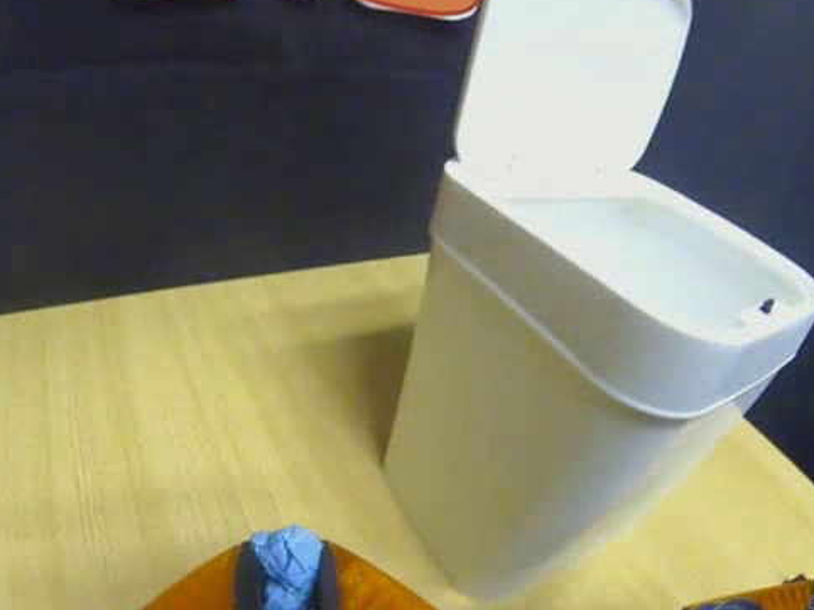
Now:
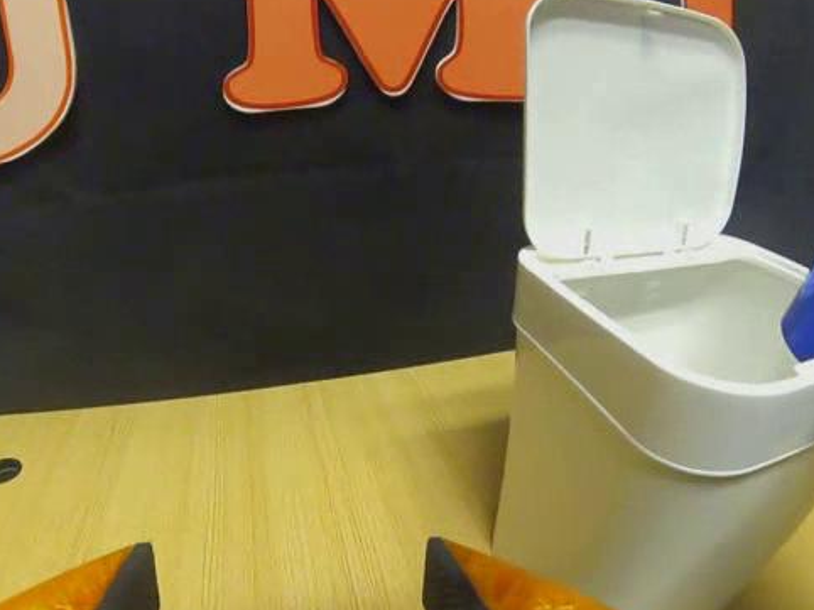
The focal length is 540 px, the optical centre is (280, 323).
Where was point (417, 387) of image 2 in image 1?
[282, 296]
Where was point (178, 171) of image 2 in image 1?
[43, 58]
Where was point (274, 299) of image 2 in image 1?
[134, 205]
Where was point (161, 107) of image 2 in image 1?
out of view
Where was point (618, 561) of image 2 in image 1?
[553, 492]
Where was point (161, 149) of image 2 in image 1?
[28, 33]
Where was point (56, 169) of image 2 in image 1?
out of view
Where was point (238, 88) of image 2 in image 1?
out of view
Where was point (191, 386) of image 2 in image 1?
[39, 301]
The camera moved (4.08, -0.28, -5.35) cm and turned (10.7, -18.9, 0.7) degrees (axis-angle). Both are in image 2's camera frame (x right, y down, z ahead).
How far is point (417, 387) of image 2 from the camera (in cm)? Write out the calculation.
Match in image 1: (282, 296)
Lens distortion: too large to triangulate
Estimated depth ≈ 69.8 cm
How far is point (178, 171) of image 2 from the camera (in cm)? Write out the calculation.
Match in image 1: (43, 58)
Lens distortion: too large to triangulate
Estimated depth ≈ 55.6 cm
